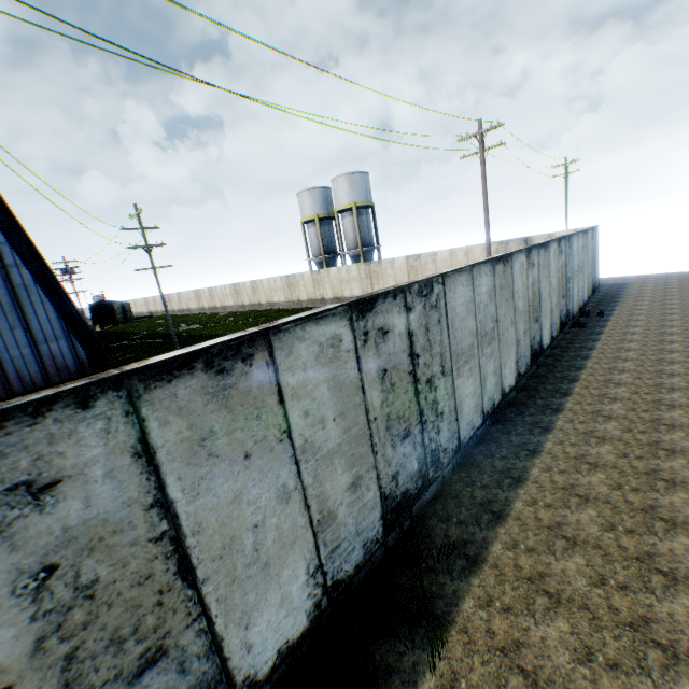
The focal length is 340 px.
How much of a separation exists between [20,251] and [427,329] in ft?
60.0

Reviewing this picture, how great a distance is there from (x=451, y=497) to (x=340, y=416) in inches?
129

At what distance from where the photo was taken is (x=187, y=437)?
9.14 feet

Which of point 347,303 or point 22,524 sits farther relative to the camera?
point 347,303

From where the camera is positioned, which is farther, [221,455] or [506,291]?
[506,291]

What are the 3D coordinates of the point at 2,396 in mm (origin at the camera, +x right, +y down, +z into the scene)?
(-14495, 2214, 14609)

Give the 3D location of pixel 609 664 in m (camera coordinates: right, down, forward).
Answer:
(2.64, 3.19, 3.43)

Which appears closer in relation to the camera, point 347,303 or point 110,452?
point 110,452

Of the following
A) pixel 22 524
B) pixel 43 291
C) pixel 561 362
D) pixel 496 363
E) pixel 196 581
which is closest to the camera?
pixel 22 524

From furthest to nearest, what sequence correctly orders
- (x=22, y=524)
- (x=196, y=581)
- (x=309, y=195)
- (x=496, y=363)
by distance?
1. (x=309, y=195)
2. (x=496, y=363)
3. (x=196, y=581)
4. (x=22, y=524)

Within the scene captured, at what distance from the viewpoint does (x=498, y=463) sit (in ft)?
22.0

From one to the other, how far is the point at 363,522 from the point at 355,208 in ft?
116

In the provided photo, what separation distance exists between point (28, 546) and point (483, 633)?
442cm

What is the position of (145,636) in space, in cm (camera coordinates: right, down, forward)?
(-151, 222, 261)

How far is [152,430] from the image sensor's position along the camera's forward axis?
259cm

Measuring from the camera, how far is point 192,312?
54531 mm

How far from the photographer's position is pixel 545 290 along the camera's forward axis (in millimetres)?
10898

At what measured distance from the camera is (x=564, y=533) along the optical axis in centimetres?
496

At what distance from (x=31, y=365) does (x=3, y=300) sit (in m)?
2.91

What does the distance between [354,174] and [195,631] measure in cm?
3795

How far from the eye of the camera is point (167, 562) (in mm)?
2707

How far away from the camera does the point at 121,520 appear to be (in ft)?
8.07

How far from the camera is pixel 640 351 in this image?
10.8 metres
